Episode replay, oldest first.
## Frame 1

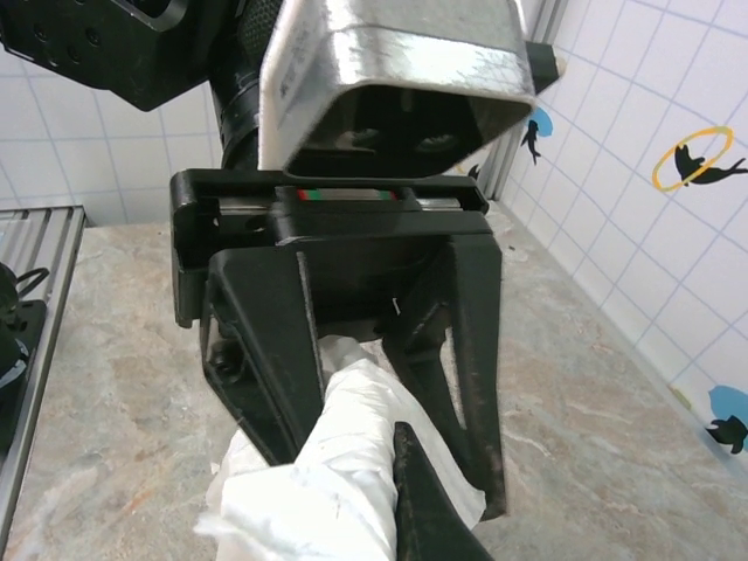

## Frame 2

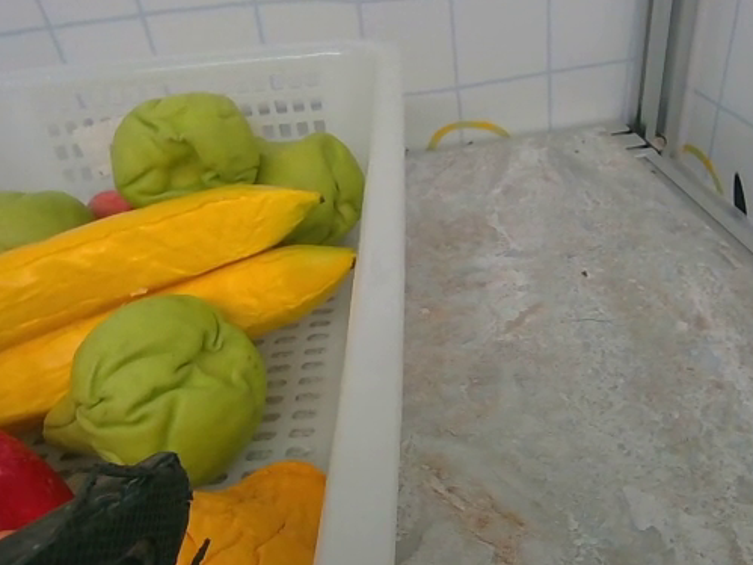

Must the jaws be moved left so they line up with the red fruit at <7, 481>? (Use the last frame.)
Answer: yep
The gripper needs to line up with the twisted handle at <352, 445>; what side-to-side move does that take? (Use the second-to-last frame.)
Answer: It's 7mm to the left.
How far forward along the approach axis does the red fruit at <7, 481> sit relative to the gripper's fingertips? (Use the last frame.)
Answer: 68mm forward.
